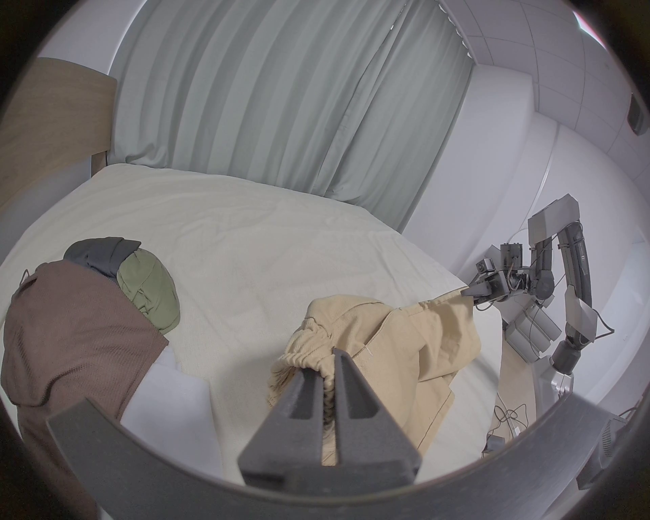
Q: Depth reading at the surface at (363, 162)?
A: 1.316 m
Q: Which is at a greater distance from the camera, the surface at (297, 216) or the surface at (188, 295)?
A: The surface at (297, 216)
Q: For this image, determine the depth of the surface at (269, 216).
A: 0.616 m
Q: From where this photo was taken, how far away is the surface at (445, 264)?
A: 1.889 m
